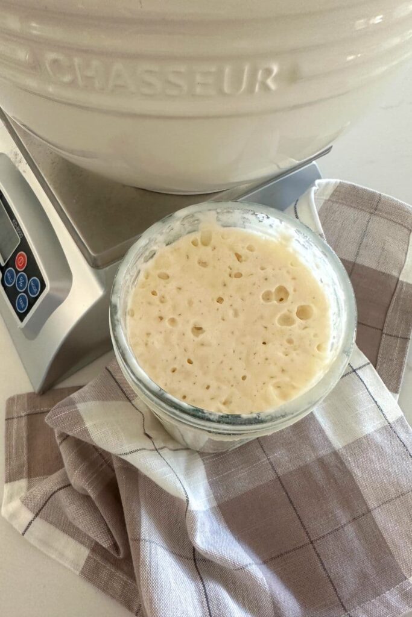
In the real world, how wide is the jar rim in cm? Approx. 10.5 cm
